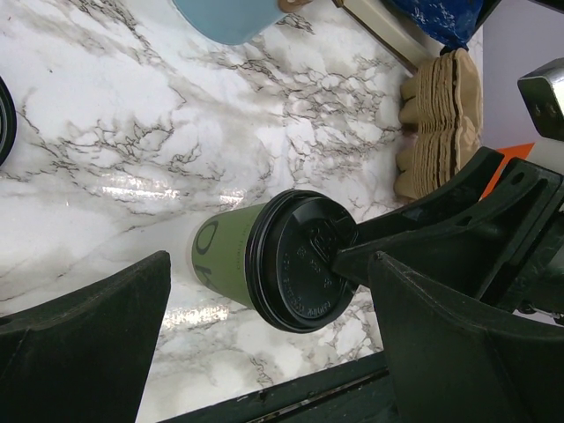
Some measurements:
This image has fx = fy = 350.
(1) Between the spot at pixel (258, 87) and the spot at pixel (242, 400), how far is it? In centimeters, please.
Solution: 29 centimeters
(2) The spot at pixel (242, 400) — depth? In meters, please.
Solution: 0.31 meters
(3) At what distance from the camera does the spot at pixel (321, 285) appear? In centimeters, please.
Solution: 21 centimeters
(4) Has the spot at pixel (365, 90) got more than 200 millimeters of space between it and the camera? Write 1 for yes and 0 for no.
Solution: 1
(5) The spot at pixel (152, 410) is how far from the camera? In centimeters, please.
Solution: 26 centimeters
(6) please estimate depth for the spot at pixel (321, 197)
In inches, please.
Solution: 8 inches
